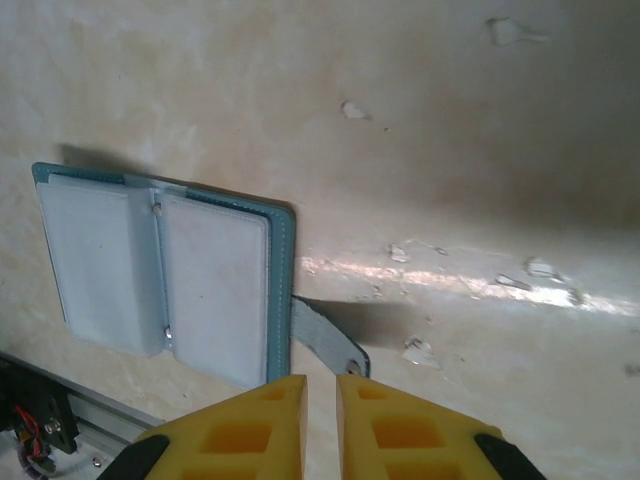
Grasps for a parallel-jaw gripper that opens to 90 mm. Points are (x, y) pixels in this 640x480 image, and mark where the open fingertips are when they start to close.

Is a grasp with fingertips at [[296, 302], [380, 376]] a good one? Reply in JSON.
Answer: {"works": false, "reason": "slips"}

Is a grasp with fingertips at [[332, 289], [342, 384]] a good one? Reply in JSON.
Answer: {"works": true}

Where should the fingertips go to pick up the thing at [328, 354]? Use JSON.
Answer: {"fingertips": [[335, 379], [337, 294]]}

